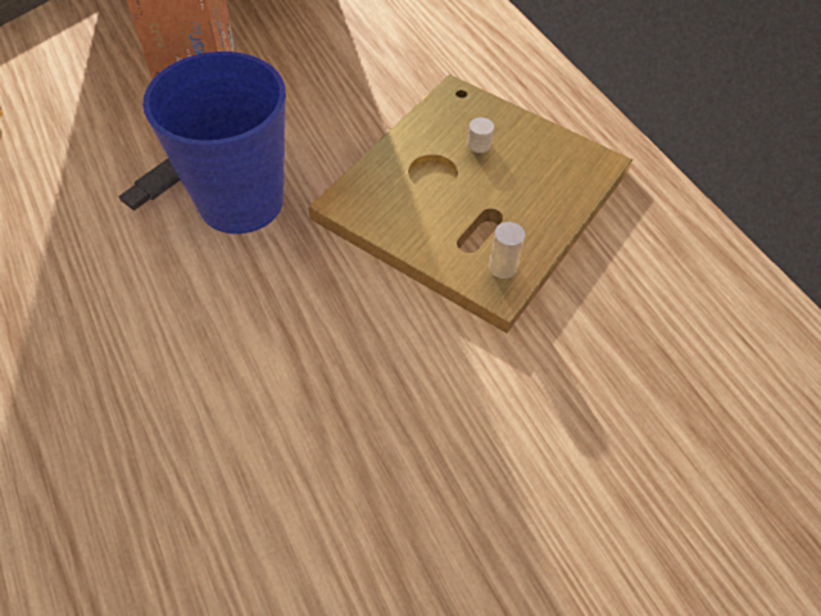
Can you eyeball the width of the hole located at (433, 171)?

3 centimeters

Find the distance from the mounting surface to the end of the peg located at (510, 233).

3 centimeters

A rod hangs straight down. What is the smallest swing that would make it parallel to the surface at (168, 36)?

0 degrees

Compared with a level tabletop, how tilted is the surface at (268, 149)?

82 degrees

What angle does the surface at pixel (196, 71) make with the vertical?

8 degrees

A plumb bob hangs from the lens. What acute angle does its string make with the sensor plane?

56 degrees

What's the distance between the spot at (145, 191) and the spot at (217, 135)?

5 centimeters

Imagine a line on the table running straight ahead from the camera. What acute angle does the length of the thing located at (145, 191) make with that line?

37 degrees

